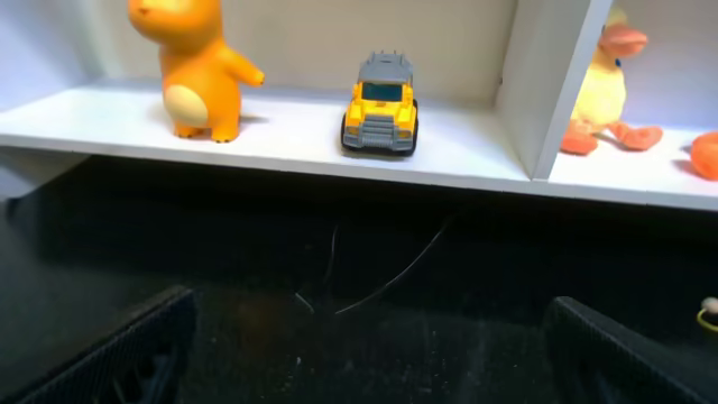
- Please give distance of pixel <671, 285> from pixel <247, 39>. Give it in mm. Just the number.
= 508
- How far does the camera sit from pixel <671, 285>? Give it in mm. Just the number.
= 311
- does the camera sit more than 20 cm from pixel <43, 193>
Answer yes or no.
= yes
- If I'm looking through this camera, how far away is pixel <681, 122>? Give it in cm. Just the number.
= 38.7
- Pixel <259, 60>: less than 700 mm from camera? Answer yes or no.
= yes
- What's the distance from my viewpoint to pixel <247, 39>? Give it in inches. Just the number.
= 17.7
